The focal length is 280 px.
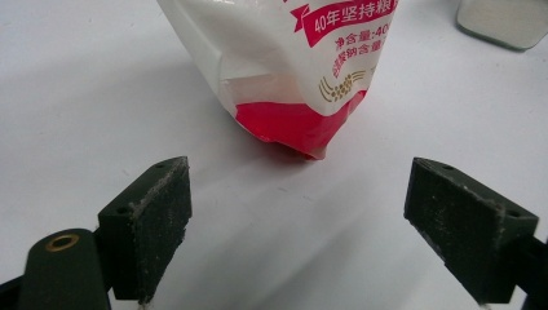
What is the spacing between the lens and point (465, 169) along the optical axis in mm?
173

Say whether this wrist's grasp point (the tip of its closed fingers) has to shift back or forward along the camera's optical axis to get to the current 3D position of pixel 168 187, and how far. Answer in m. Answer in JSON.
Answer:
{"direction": "back", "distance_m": 0.035}

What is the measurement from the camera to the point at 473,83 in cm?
22.4

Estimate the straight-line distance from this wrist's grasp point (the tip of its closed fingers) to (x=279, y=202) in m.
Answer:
0.039

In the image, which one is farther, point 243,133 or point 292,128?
point 243,133

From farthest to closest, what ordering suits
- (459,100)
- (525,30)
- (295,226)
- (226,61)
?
(525,30) > (459,100) > (295,226) > (226,61)

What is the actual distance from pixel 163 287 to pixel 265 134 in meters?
0.078

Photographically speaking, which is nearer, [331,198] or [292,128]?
[292,128]

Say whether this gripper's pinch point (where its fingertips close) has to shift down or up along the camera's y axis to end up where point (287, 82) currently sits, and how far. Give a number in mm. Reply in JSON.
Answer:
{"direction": "up", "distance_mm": 33}

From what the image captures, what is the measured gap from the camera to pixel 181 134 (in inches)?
6.48

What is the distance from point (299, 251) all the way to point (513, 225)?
0.088 meters

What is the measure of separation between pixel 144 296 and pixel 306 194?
0.327ft

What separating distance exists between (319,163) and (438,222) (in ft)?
0.276

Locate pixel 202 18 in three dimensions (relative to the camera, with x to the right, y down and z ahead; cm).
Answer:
(-2.0, -3.9, 7.9)

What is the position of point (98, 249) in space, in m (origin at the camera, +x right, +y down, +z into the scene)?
(-0.040, 0.021, 0.063)

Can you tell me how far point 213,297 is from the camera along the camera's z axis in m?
0.119

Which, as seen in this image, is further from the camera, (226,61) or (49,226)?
(49,226)

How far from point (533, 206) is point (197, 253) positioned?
0.193 metres

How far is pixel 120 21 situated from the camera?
220 millimetres

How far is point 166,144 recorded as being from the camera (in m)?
0.160

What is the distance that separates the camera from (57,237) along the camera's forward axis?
0.204ft

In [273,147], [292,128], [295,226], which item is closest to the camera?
[292,128]

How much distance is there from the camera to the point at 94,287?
0.049 metres

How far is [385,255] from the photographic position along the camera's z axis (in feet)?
0.454

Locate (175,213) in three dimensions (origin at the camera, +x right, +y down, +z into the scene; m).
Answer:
(-0.029, 0.017, 0.083)

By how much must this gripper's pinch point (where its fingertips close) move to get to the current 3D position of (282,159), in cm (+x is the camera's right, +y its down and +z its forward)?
(-0.5, -0.5, 4.9)

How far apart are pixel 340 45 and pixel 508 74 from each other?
211mm
